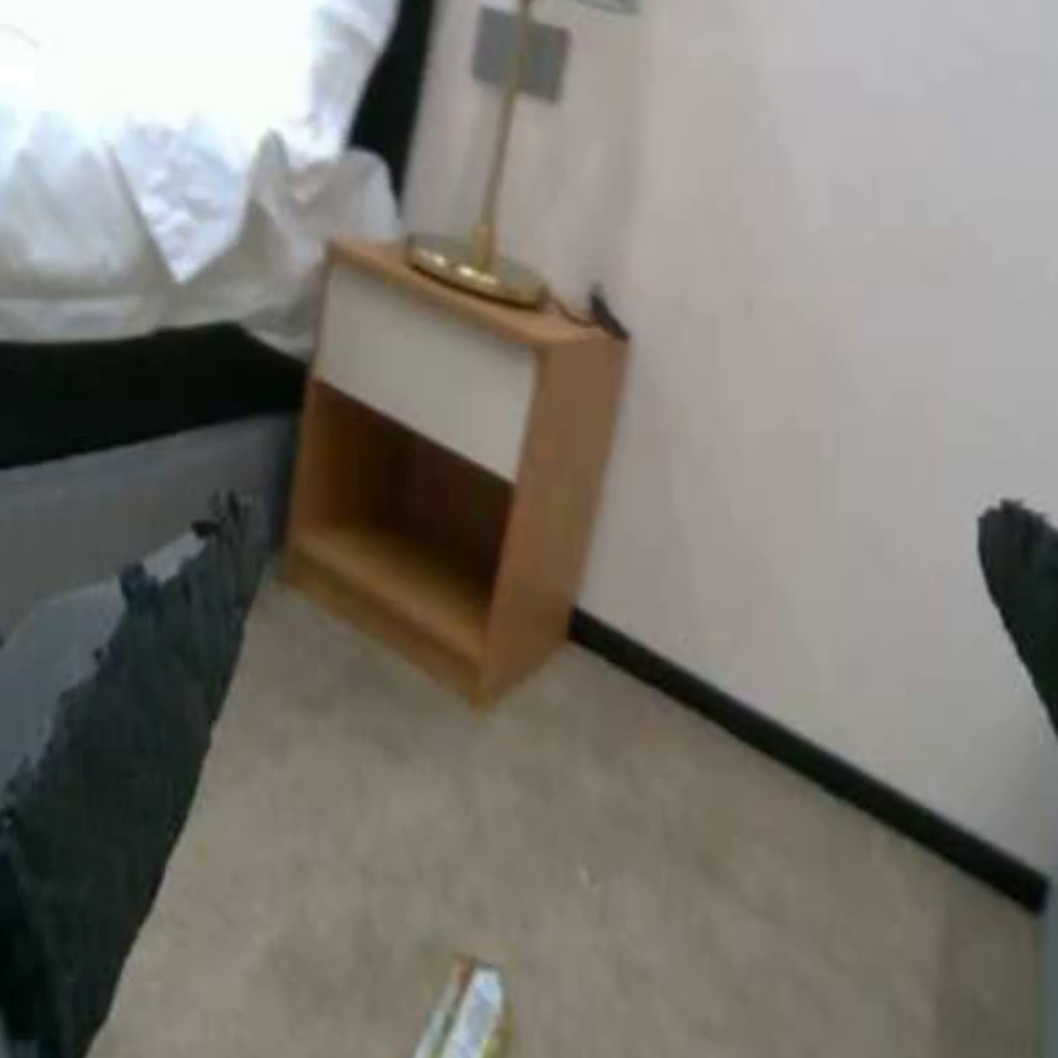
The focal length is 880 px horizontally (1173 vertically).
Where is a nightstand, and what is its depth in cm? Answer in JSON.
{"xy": [458, 411], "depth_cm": 127.5}
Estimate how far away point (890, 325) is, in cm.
132.9
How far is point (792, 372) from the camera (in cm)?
140.1
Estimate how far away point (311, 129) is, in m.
1.374
